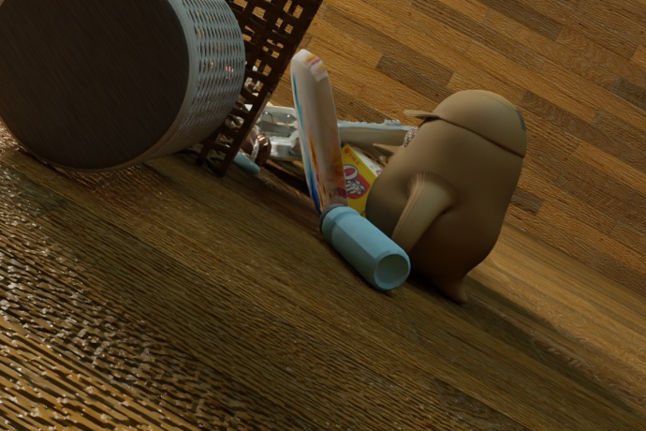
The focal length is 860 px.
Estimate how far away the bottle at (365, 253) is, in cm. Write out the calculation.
Edge pixels: (323, 213), (403, 282)
Real span ≈ 9.6 cm
Apparent span = sqrt((403 - 323)^2 + (282 - 213)^2) = 106 px
Depth = focal length * real span / apparent span = 860 * 9.6 / 106 = 77.9 cm
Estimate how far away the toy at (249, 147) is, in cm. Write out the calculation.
Edge pixels: (214, 140), (271, 140)
Real span ≈ 7.0 cm
Apparent span = 271 - 214 = 57 px
Depth = focal length * real span / apparent span = 860 * 7.0 / 57 = 105.6 cm
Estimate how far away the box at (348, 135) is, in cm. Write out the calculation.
Edge pixels: (270, 141), (405, 138)
Real span ≈ 17.5 cm
Apparent span = sqrt((405 - 270)^2 + (141 - 138)^2) = 135 px
Depth = focal length * real span / apparent span = 860 * 17.5 / 135 = 111.5 cm
